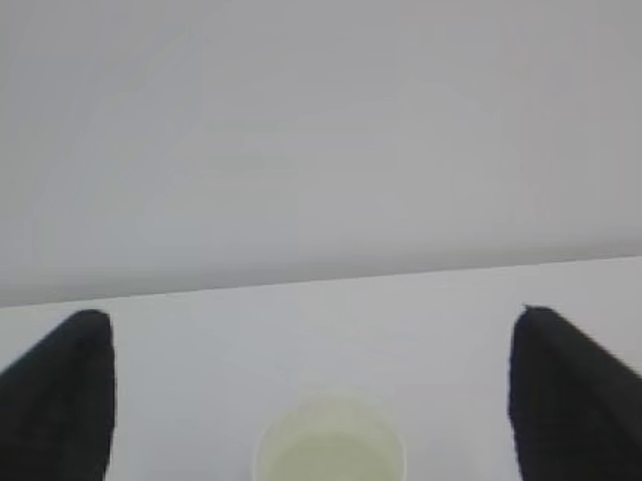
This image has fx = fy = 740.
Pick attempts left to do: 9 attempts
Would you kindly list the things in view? A pale round object, a white surface, a plain grey area behind it and two dark gripper fingers are in view.
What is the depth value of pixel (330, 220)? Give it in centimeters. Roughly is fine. Roughly 56 cm
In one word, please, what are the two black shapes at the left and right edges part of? Gripper
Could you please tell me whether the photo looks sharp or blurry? The photo looks rather soft and blurry.
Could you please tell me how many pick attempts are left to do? 9 attempts
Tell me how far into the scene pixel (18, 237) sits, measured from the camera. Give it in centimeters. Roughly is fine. Roughly 55 cm
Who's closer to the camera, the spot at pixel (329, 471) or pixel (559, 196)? The spot at pixel (329, 471)
